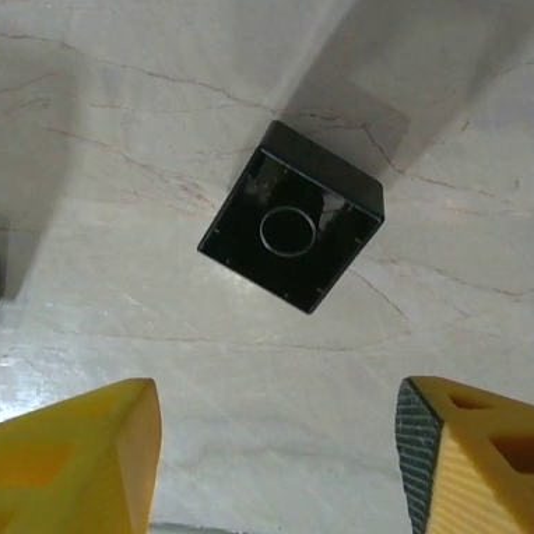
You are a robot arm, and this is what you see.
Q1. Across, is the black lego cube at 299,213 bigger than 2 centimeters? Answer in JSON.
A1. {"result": true}

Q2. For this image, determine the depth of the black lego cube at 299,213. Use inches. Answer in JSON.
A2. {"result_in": 4.8}

